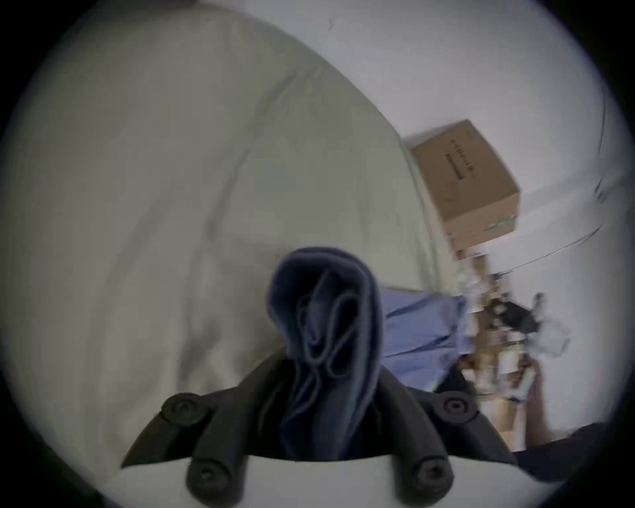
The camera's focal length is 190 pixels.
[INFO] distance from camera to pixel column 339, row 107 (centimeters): 32
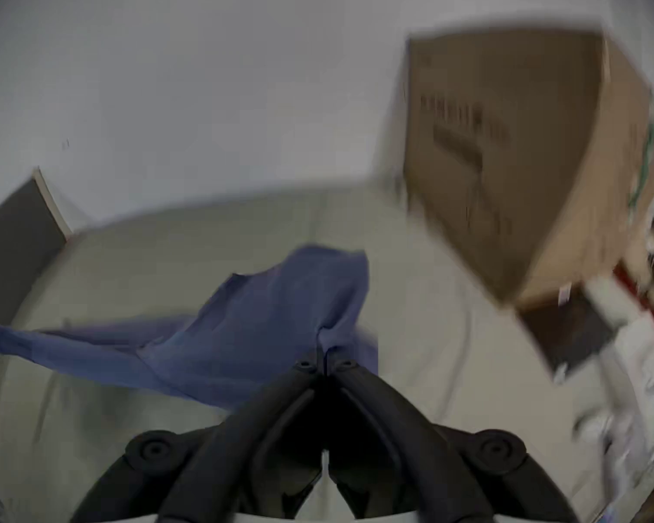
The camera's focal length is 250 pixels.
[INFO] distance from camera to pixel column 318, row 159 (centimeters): 77
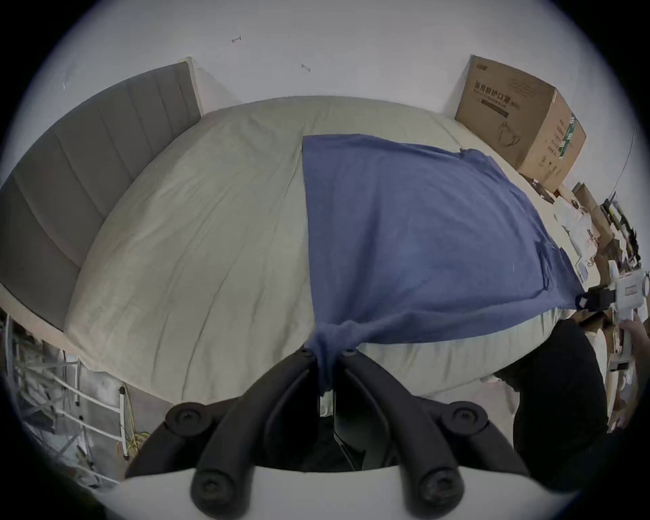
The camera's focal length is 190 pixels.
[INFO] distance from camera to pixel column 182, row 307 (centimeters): 19
